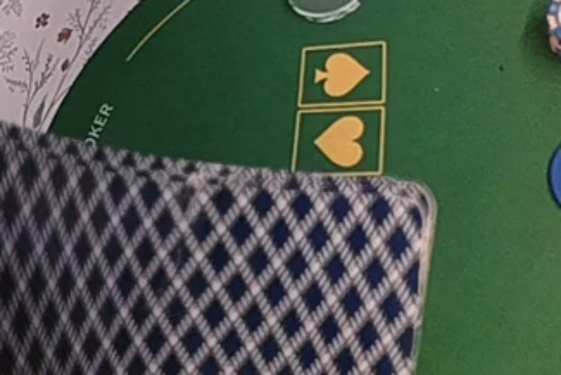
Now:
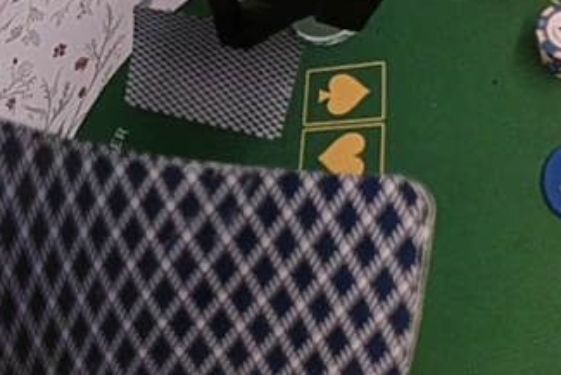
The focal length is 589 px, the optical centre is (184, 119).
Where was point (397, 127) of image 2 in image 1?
[398, 111]
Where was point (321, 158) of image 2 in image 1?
[318, 142]
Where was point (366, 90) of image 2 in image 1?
[366, 71]
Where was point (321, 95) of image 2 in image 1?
[318, 75]
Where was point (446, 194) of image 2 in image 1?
[449, 184]
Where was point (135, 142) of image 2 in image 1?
[120, 119]
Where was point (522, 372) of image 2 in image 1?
[523, 373]
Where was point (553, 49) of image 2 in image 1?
out of view
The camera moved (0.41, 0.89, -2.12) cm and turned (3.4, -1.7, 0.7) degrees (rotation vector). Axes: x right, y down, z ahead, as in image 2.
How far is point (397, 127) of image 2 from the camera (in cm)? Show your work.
Same point in image 1: (398, 111)
Lens distortion: too large to triangulate
Estimated depth: about 35.0 cm
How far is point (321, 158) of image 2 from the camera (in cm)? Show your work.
Same point in image 1: (318, 142)
Lens distortion: small
Corrected for the turn = (318, 142) rotated by (-3.4, 1.7, -0.7) degrees = (338, 176)
Parallax in y = 176 - 158 = 18 px
Pixels from centre = 176 - 119 = 57 px
Depth = (focal length * move down - pixels from centre * move ahead) / parallax = (589 * 0.89 - 57 * (-2.12)) / 18 = (524.21 - (-120.84)) / 18 = 645.05 / 18 = 35.8 cm
